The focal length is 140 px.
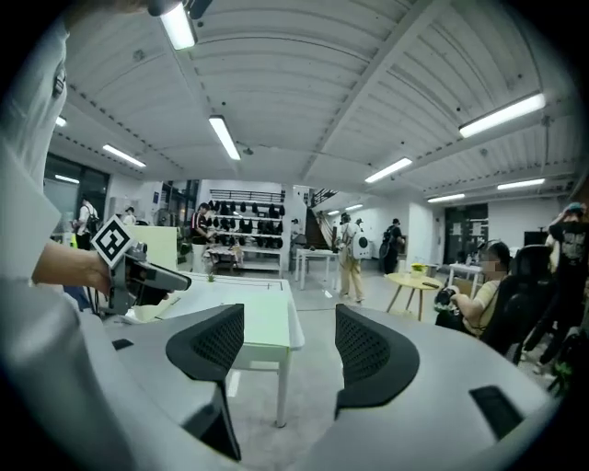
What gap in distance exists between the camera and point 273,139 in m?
2.394

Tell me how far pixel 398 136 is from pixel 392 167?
1.883ft

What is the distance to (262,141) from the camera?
2457 millimetres

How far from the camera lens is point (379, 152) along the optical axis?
90.79 inches

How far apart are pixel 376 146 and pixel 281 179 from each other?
2.724 metres

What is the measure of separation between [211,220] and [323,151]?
3.035 meters

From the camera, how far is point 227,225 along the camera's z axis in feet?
11.091

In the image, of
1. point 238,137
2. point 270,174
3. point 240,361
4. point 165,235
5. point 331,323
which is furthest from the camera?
point 270,174

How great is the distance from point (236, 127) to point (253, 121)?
351mm

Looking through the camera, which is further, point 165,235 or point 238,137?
point 238,137

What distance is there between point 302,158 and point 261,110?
5.226 ft

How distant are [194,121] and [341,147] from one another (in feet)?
9.146

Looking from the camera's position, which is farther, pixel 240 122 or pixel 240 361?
pixel 240 122

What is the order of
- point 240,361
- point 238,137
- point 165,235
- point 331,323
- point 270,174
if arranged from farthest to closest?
point 270,174 → point 238,137 → point 331,323 → point 165,235 → point 240,361

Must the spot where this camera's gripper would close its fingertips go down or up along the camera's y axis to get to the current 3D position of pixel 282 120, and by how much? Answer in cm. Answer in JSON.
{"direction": "up", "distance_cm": 190.5}

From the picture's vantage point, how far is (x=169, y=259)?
0.481 meters

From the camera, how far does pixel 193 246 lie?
2617 millimetres

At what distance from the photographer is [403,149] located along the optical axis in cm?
200.4

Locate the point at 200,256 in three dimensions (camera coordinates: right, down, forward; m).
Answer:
(-1.971, 0.450, 2.698)

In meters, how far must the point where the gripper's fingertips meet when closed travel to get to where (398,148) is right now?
3.309

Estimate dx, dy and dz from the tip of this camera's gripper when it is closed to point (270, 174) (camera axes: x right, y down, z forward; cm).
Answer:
(-62.8, -191.6, 389.9)

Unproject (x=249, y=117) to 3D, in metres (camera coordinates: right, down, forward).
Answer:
(-0.656, -1.893, 1.781)

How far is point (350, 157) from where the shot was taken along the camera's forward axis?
9.012ft

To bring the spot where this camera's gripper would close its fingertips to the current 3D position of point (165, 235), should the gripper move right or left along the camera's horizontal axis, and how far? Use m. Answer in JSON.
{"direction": "left", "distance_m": 0.506}

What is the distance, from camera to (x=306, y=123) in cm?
190.4

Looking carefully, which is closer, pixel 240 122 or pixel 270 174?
pixel 240 122

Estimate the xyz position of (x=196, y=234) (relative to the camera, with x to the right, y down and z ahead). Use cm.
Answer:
(-200.8, -3.0, 263.2)
